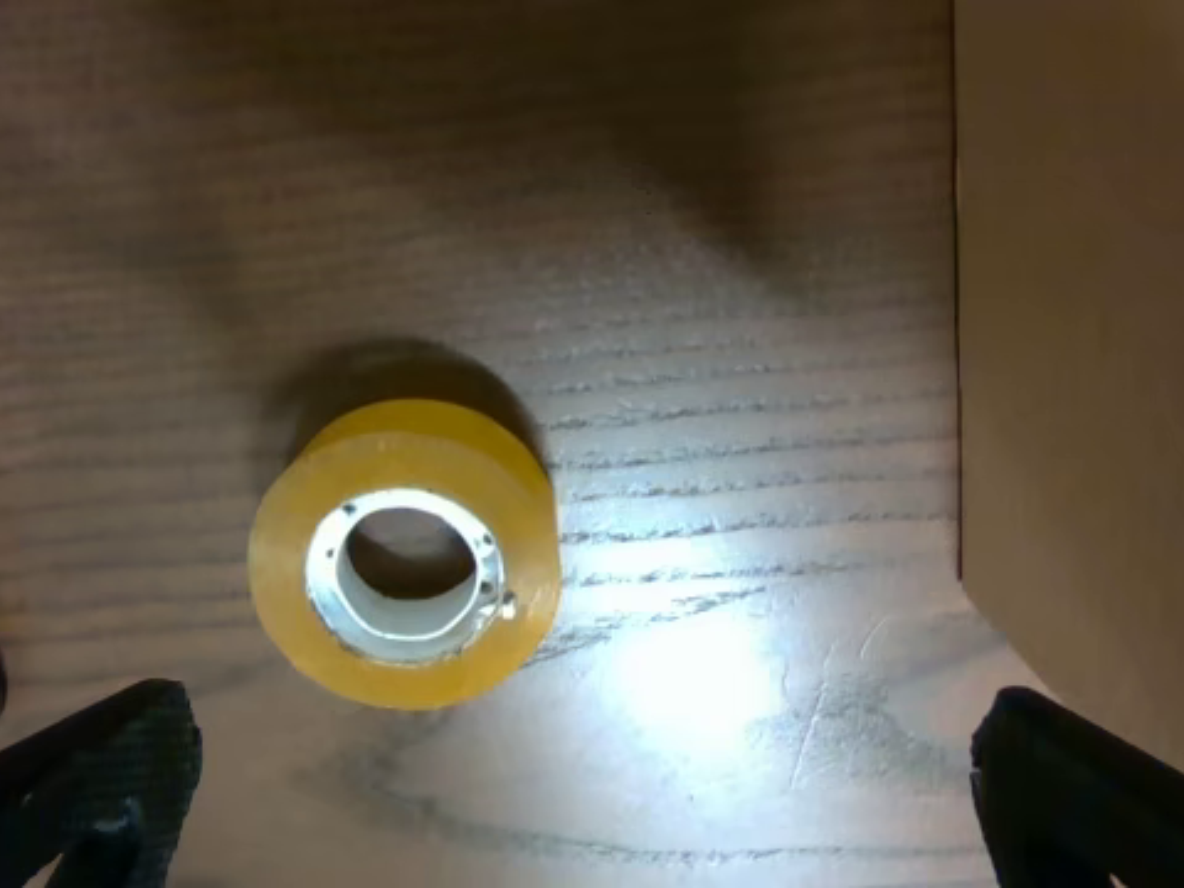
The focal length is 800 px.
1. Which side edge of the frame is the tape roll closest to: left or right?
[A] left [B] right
A
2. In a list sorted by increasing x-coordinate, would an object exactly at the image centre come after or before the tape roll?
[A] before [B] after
B
